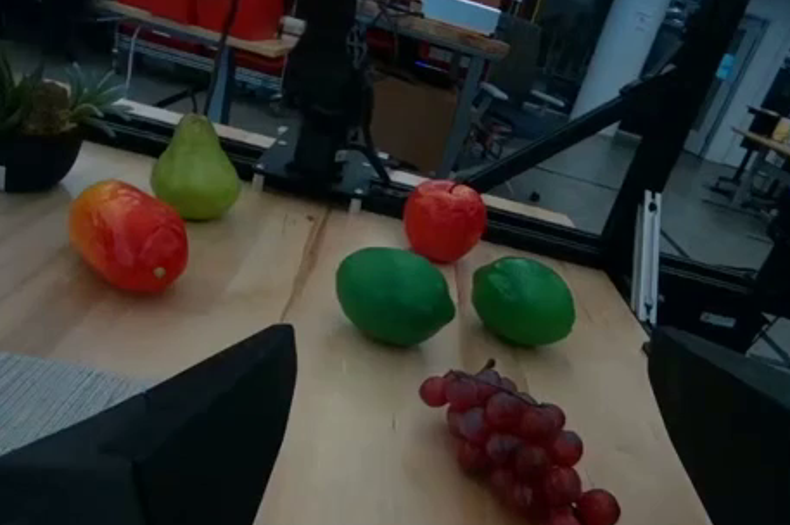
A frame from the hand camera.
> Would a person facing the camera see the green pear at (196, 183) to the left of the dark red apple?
No.
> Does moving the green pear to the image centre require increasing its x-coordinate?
Yes.
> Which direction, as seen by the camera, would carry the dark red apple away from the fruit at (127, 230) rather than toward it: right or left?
Right.
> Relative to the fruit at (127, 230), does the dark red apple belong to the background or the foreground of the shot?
The background.
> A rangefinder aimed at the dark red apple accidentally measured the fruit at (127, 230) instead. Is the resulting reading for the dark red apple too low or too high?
Too low.
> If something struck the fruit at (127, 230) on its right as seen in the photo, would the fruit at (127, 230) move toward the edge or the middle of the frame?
The edge.
